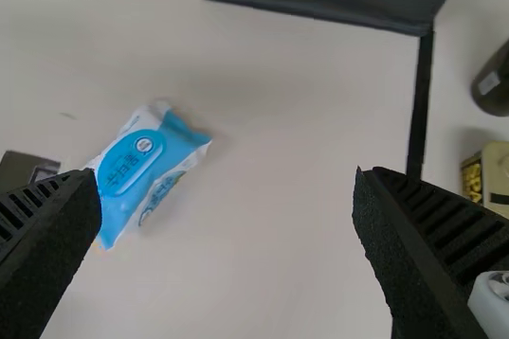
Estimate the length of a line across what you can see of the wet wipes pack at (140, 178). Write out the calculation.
Real size ~ 7.8 cm
Edges: (107, 148), (162, 198)
Size in the image = sqrt((162 - 107)**2 + (198 - 148)**2) = 74 px
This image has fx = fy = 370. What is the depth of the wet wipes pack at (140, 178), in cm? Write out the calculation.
Depth = focal length * real size / size in the image = 370 * 7.8 / 74 = 39.0 cm
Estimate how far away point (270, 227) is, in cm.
40.0
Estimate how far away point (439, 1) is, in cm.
41.3
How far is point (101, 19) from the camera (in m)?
0.484
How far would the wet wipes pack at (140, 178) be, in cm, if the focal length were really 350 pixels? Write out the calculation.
Depth = focal length * real size / size in the image = 350 * 7.8 / 74 = 36.9 cm
